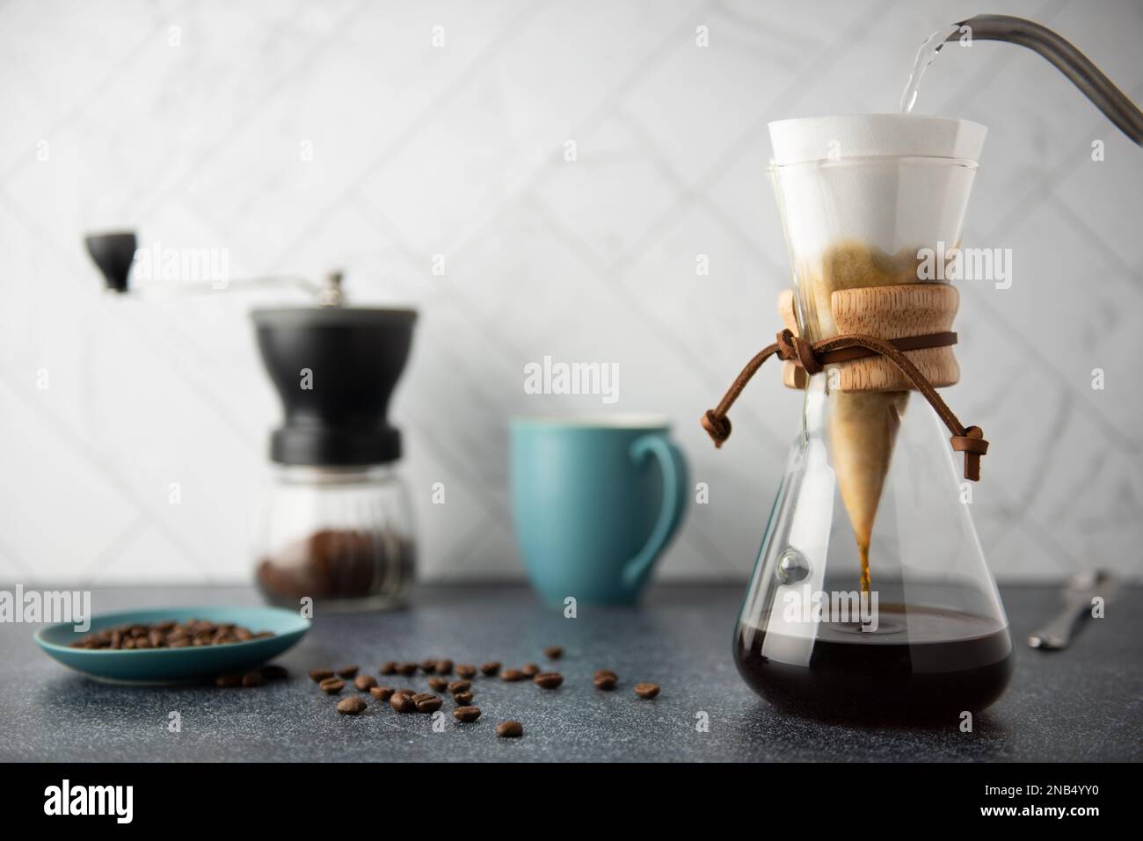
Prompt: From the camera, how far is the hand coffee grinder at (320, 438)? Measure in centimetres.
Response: 83.0 cm or so.

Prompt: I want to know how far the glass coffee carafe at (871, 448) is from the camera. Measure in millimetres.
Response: The depth is 607 mm.

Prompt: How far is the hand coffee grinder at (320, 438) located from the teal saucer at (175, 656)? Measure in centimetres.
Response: 19.7 cm or so.

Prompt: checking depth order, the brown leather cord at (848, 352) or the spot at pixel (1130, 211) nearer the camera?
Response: Looks like the brown leather cord at (848, 352).

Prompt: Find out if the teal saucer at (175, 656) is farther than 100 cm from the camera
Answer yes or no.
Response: No.

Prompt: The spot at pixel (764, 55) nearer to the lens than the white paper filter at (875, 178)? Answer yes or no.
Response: No.

